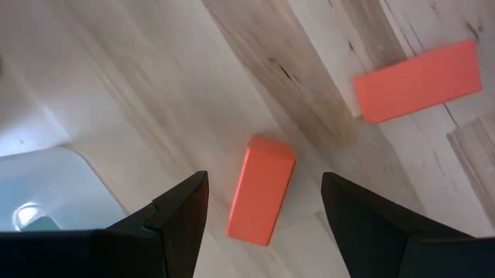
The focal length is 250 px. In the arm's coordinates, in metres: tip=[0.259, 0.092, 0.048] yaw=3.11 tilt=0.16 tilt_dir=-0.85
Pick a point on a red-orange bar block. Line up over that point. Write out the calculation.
Red-orange bar block: pixel (261, 201)
Where the gripper would land: (273, 163)
Gap right in the picture ≈ -0.007 m
Gap up in the picture ≈ -0.023 m
Picture right, in the arm's axes = (cos(yaw), sin(yaw)) = (cos(3.11), sin(3.11)) = (-1.000, 0.032)
Picture up, in the arm's axes = (-sin(yaw), cos(yaw)) = (-0.032, -1.000)
Move = gap right · picture right + gap up · picture up = -0.007 · (-1.000, 0.032) + (-0.023) · (-0.032, -1.000) = (0.008, 0.023) m
New position = tip + move = (0.259, 0.092) + (0.008, 0.023) = (0.267, 0.115) m
Length of the move = √(0.008² + 0.023²) = 0.024 m
Lined up to begin with (within 0.02 m)? 0.024 ≥ 0.02, so no
